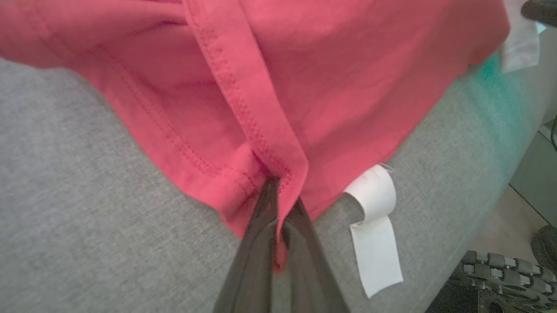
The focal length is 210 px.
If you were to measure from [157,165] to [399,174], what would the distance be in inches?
5.16

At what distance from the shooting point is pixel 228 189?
0.293ft

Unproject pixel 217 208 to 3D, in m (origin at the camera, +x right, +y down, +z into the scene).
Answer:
(-0.025, 0.018, 0.087)

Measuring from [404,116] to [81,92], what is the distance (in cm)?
17.9

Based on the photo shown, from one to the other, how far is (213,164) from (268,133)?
3.0 centimetres

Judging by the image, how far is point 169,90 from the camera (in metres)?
0.098

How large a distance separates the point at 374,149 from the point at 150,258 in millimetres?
121

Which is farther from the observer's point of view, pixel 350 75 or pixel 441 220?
pixel 441 220

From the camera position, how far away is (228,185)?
0.295 feet

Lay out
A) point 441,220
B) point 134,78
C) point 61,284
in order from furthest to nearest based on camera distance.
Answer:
1. point 441,220
2. point 134,78
3. point 61,284

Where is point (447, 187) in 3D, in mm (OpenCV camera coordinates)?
(113, 14, 138)

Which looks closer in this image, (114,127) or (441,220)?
(114,127)

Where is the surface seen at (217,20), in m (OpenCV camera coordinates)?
(-0.023, -0.056, 0.081)

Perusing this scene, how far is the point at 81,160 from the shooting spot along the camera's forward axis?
0.290ft

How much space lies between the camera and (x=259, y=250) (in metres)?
0.066

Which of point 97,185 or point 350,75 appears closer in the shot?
point 97,185

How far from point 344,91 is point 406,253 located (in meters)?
0.095

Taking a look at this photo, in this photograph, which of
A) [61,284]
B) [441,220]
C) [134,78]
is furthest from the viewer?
[441,220]

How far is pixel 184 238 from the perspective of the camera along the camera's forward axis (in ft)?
0.288

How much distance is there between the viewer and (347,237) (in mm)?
108

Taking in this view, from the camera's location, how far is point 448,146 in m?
0.148

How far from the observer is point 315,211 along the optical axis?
4.10 inches

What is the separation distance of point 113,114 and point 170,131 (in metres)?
0.030
